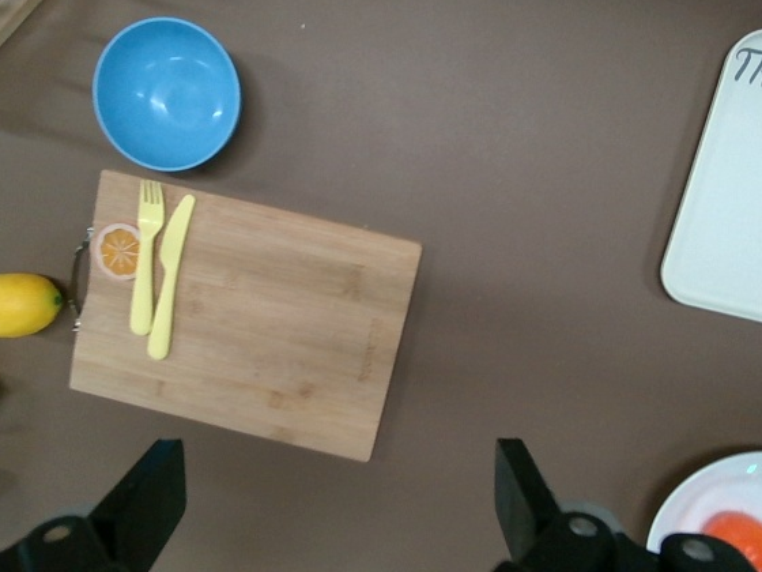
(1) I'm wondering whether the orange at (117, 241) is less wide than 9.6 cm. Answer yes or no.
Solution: yes
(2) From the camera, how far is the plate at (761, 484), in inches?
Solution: 21.3 in
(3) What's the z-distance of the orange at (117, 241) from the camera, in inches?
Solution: 20.9 in
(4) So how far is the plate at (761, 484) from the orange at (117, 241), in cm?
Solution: 70.5 cm
